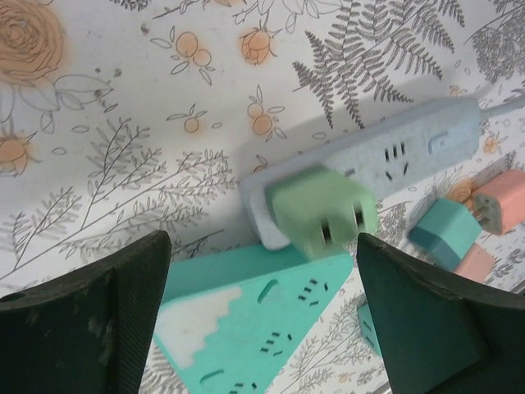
Tell me the along-axis distance from the gripper's tips to the green plug near (320, 212). Use inches. Reply in plain English.
Only counting the approach direction, the green plug near (320, 212) is forward of the fingertip plane by 0.2 in.
Compare the teal triangular socket board near (254, 320) and the power strip near (394, 156): which is nearer the fingertips? Reply in plain English.
Between the teal triangular socket board near (254, 320) and the power strip near (394, 156), the closer to the fingers is the teal triangular socket board.
What side-to-side motion aligns the claw with the green plug near (320, 212) (inches)? Reply in plain English.
In the left-right direction, the green plug near (320, 212) is displaced from the claw by 1.0 in right.
